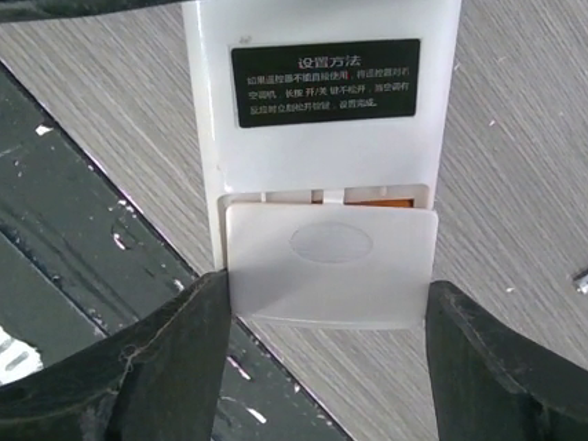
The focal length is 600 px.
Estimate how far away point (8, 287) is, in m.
0.32
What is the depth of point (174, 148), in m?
0.30
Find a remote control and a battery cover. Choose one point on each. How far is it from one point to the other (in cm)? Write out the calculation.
Remote control: pixel (324, 149), depth ≈ 12.6 cm
Battery cover: pixel (328, 259), depth ≈ 14.4 cm
Offset across the image ≈ 2.4 cm
Depth offset = 14.4 − 12.6 = 1.8 cm
Straight-line distance = √(offset across the image² + depth offset²) = √(2.4² + 1.8²) = 3.0 cm
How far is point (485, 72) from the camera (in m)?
0.30
